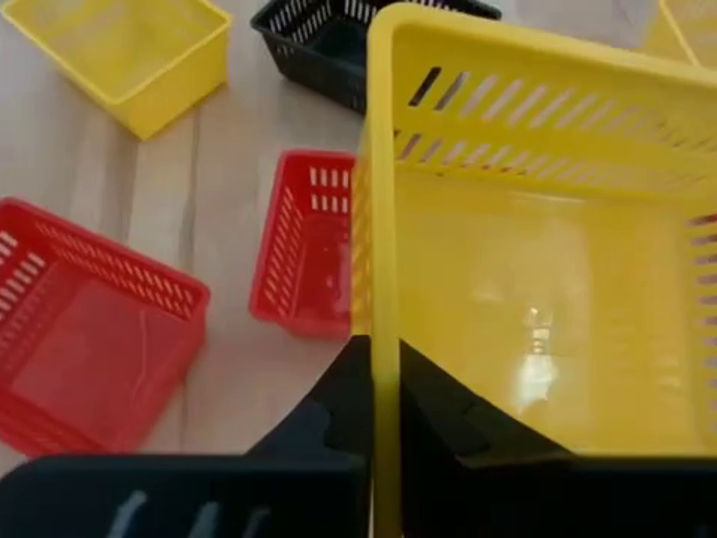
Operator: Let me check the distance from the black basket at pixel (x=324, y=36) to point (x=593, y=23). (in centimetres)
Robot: 23.3 cm
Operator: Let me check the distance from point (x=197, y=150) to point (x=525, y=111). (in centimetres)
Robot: 28.2 cm
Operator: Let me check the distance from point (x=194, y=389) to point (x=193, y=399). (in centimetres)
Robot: 0.6 cm
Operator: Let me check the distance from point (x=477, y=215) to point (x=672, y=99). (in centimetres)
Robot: 6.3 cm
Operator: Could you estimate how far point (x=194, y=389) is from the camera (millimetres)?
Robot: 288 mm
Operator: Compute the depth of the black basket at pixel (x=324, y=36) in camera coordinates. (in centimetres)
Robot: 41.8 cm
